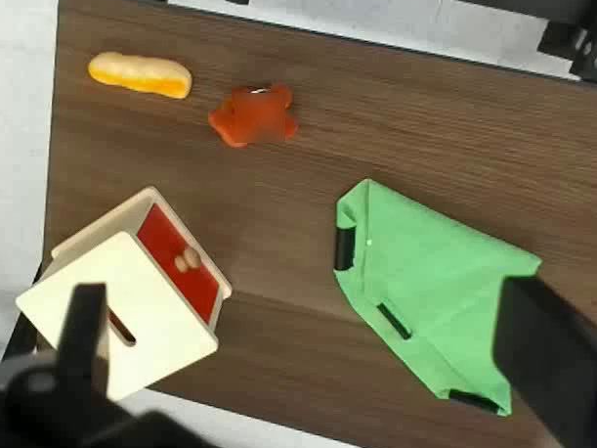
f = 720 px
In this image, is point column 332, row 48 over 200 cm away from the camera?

no

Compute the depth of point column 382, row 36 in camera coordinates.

136.5 cm

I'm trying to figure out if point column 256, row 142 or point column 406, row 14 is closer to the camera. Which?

point column 256, row 142

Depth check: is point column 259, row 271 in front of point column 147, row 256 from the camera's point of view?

no

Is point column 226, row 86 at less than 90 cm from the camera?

yes

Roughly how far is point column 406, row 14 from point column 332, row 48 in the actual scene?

72.9 cm

